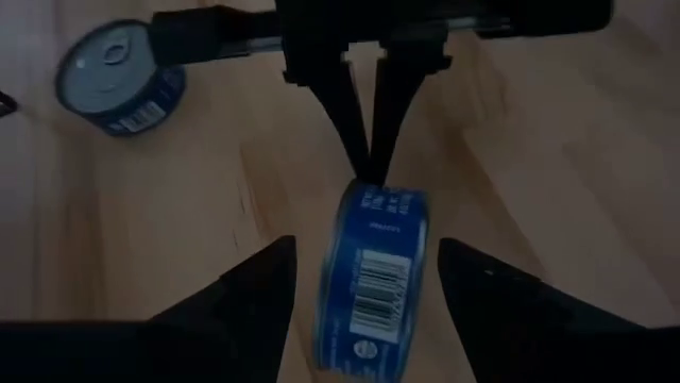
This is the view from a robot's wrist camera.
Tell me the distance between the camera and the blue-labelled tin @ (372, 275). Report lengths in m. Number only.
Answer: 0.13
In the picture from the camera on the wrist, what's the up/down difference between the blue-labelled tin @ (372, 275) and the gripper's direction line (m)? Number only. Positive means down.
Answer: 0.02
